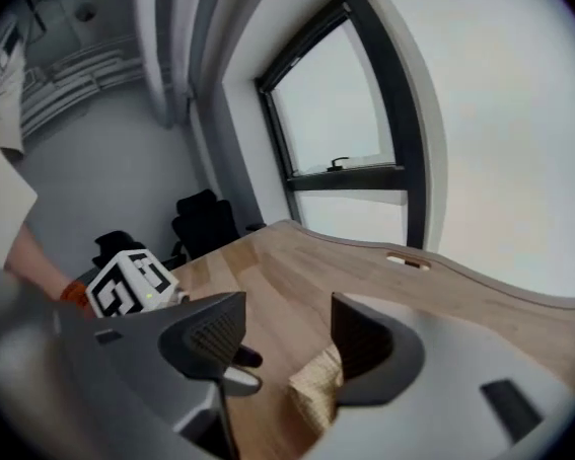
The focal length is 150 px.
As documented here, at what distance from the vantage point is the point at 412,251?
35.6cm

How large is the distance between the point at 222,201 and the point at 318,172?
0.84 m

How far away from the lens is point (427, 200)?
447 mm

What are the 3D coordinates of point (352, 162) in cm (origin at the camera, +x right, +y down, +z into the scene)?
(35.5, -36.3, 74.4)

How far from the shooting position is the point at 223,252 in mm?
691

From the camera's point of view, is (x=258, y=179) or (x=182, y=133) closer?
(x=258, y=179)

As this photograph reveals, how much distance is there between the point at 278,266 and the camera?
481 mm

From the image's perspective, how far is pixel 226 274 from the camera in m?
0.52

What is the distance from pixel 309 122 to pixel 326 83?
0.26 metres

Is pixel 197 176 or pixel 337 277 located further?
pixel 197 176

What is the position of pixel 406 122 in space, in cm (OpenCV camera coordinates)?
(41.8, -36.9, 37.7)

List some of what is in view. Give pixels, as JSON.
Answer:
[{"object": "pants", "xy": [317, 387]}]

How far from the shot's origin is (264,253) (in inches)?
22.98

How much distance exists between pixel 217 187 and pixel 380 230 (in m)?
1.52

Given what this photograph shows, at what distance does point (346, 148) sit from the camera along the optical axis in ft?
2.40

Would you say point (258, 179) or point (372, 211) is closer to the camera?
point (372, 211)

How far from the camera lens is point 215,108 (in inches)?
42.49

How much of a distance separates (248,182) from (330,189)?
23.87 inches
